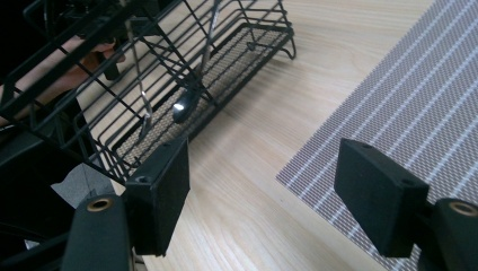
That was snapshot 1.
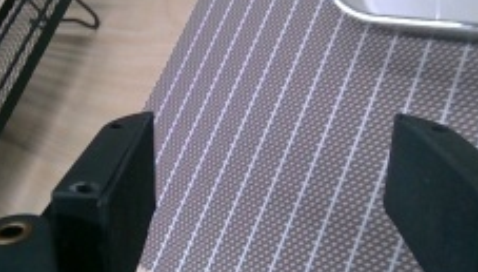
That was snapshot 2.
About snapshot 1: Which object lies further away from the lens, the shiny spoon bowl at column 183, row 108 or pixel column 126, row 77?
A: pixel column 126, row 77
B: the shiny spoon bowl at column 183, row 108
A
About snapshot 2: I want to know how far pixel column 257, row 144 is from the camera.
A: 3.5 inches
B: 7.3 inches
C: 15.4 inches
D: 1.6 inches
B
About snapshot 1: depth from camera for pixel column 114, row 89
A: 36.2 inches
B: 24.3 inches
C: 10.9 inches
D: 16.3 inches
D
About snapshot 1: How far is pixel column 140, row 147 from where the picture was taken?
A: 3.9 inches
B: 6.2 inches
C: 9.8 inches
C
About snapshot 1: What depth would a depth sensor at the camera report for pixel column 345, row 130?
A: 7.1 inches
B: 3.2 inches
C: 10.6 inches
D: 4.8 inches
A
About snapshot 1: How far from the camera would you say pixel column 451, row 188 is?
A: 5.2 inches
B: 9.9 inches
A
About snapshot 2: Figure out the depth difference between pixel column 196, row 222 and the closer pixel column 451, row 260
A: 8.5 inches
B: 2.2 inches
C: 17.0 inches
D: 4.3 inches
D
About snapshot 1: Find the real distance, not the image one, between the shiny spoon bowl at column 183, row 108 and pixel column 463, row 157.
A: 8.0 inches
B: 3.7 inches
A
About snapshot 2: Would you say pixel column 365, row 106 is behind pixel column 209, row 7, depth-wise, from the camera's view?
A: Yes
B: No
B
